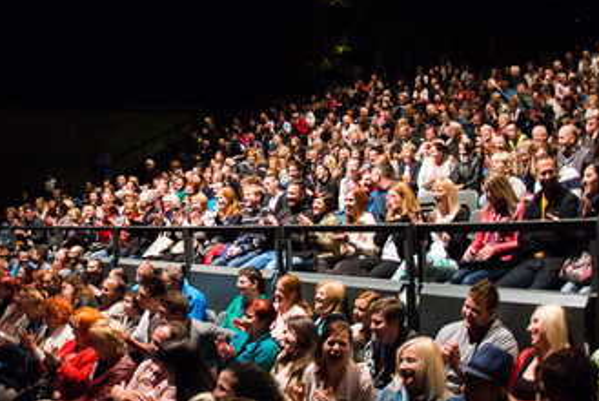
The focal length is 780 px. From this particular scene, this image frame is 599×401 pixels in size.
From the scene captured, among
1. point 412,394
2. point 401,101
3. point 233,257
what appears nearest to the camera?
point 412,394

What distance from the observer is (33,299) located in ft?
20.6

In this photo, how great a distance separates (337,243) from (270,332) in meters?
1.65

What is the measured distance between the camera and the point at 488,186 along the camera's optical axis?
5405 mm

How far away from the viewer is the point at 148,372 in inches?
177

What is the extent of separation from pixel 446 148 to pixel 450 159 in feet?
0.99

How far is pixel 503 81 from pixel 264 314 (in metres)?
10.2

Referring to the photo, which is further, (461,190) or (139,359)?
(461,190)

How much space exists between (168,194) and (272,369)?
7302mm

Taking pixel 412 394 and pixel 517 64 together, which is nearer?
pixel 412 394

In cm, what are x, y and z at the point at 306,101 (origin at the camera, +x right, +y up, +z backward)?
(14, 244, -1937)

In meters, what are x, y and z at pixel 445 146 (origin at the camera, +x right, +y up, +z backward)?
(1.65, 0.62, -9.32)

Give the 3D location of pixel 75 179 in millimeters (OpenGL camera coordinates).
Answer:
(-5989, 552, -20331)

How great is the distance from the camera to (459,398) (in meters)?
3.33

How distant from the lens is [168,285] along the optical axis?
5482 millimetres

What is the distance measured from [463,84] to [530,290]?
10500 mm

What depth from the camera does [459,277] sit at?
5084 mm

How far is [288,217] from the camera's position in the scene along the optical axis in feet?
25.5

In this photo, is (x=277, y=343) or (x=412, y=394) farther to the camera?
(x=277, y=343)

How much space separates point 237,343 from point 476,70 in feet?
43.0

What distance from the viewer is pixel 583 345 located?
12.1 ft

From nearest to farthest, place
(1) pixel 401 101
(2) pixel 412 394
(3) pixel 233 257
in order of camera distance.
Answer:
(2) pixel 412 394 → (3) pixel 233 257 → (1) pixel 401 101

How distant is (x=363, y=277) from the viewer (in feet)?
16.9
